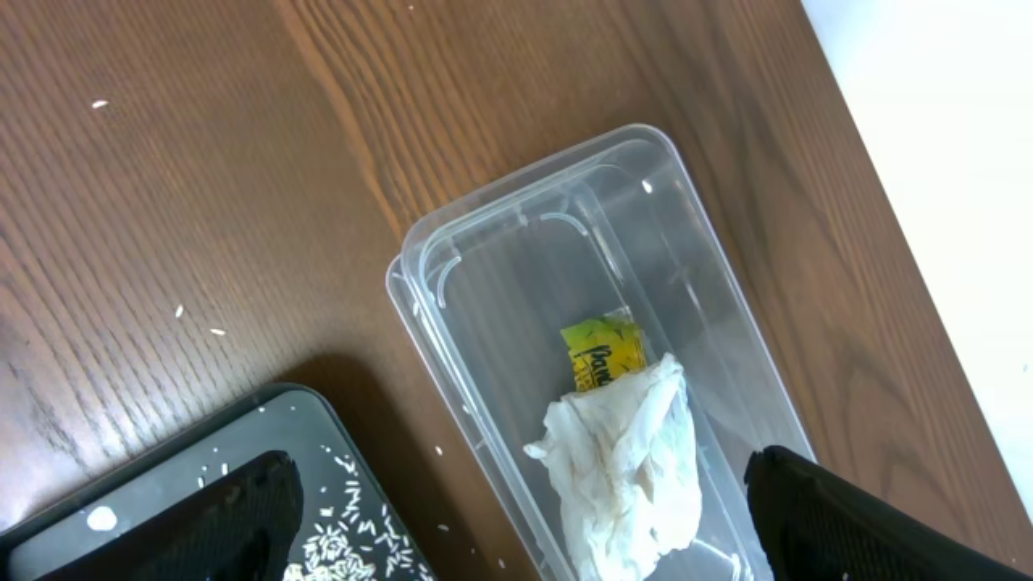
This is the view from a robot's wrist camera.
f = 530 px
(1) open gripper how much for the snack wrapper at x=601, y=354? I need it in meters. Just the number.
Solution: 0.04
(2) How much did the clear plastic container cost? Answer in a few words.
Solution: Can't tell from the photo
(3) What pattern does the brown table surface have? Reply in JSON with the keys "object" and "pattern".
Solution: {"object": "table surface", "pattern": "wood grain"}
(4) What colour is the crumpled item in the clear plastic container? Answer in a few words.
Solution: White
